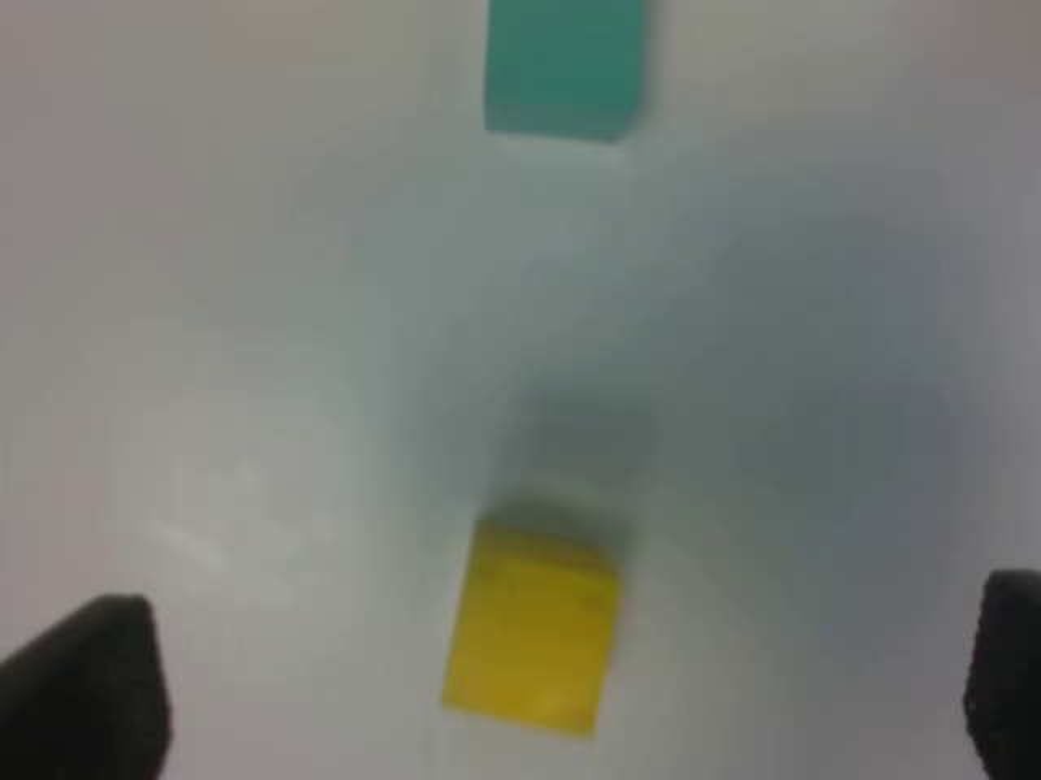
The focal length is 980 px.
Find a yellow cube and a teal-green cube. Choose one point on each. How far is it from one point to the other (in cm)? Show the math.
Yellow cube: pixel (540, 597), depth ≈ 24.4 cm
Teal-green cube: pixel (565, 57), depth ≈ 24.6 cm
Difference across the image ≈ 13.5 cm
Depth difference = 24.6 - 24.4 = 0.2 cm
Distance = √(difference across the image² + depth difference²) = √(13.5² + 0.2²) = 13.5 cm
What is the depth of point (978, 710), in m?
0.119
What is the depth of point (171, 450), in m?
0.279
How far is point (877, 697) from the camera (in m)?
0.281
